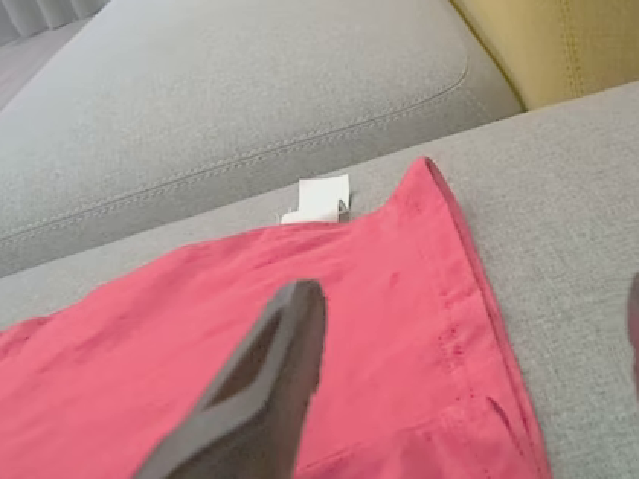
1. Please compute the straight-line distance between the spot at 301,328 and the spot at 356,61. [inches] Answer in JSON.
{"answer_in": 22.8}
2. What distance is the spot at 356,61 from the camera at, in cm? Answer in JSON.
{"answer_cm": 65.4}
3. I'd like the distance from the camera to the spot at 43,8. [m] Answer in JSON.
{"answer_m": 3.806}
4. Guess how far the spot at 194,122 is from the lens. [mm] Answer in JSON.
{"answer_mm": 654}
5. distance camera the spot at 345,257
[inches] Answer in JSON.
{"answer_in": 12.3}
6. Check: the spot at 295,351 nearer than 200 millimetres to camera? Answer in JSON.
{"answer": true}
